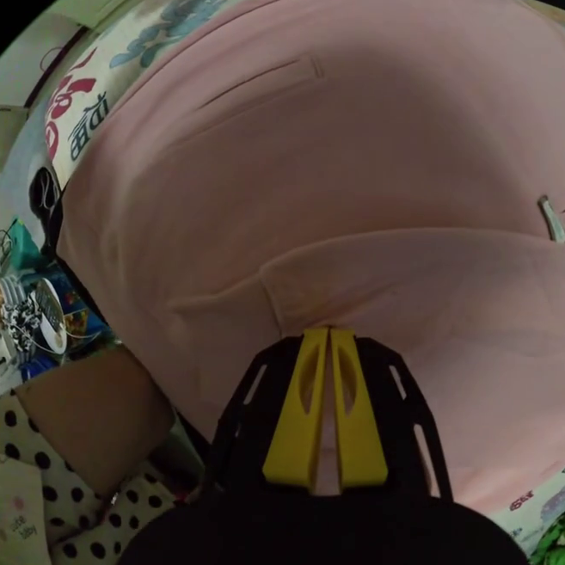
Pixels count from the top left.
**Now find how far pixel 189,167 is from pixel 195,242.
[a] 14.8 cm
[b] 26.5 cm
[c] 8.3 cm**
[c]

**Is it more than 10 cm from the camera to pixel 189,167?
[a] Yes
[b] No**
[a]

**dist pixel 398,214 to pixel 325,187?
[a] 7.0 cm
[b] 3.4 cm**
[a]

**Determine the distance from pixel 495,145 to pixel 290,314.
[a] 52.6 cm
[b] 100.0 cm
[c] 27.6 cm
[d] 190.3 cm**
[c]

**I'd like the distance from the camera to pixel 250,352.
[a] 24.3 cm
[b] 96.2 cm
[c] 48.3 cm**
[a]

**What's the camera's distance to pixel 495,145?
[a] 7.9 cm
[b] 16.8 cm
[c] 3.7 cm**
[b]

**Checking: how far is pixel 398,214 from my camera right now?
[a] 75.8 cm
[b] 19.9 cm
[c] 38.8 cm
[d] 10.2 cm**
[b]

